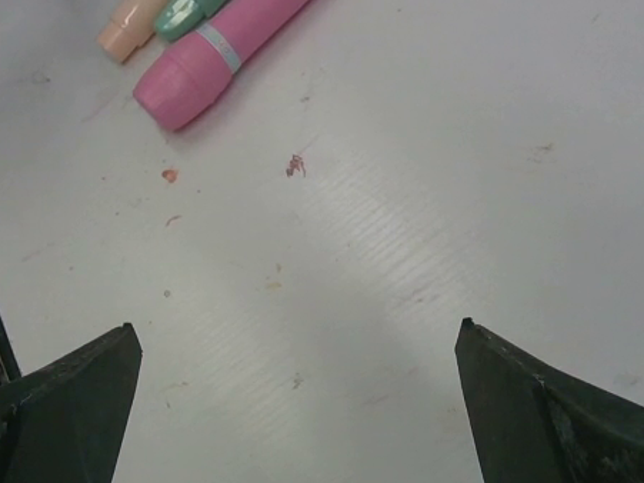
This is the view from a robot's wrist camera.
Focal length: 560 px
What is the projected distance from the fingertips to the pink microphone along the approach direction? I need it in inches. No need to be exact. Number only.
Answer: 10
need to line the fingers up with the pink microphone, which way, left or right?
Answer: left
